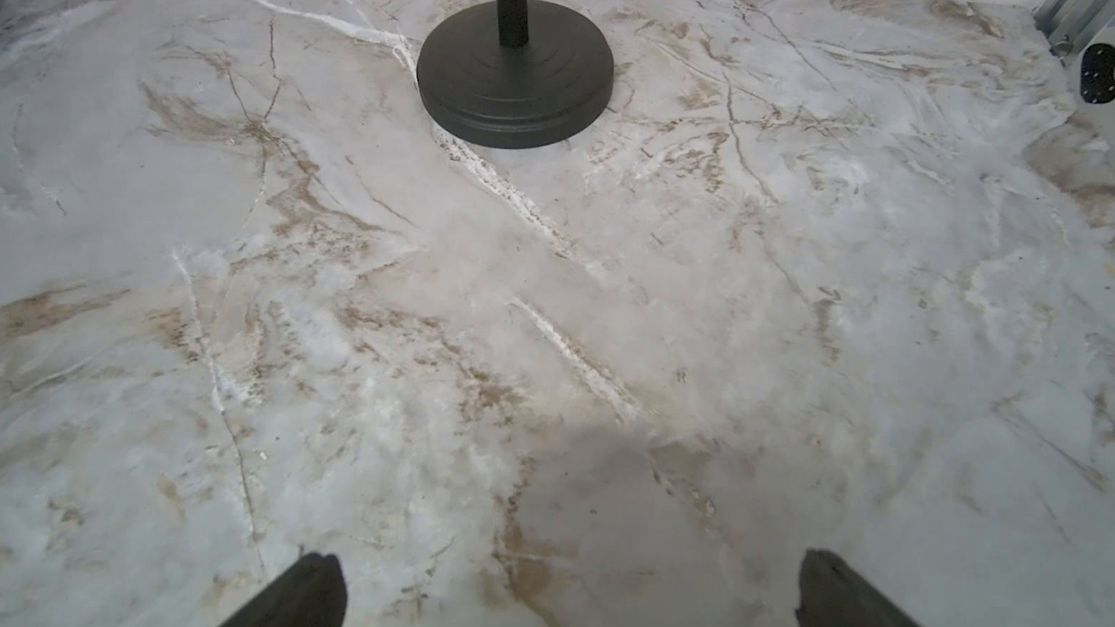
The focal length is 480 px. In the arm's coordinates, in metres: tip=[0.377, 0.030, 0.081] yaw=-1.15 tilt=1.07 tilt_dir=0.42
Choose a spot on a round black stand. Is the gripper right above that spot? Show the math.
Round black stand: pixel (515, 77)
Spot straight below the gripper: (573, 606)
Offset right in the image ≈ -0.033 m
Offset up in the image ≈ 0.223 m
Image right, in the arm's axes = (cos(yaw), sin(yaw)) = (cos(-1.15), sin(-1.15)) = (0.408, -0.913)
Image up, in the arm's axes = (-sin(yaw), cos(yaw)) = (0.913, 0.408)
Move = offset right · image right + offset up · image up = -0.033 · (0.408, -0.913) + 0.223 · (0.913, 0.408) = (0.190, 0.121) m
New position = tip + move = (0.377, 0.030) + (0.190, 0.121) = (0.567, 0.151) m
Distance to move = √(0.190² + 0.121²) = 0.225 m
Lined up (within 0.02 m)? 0.225 ≥ 0.02, so no
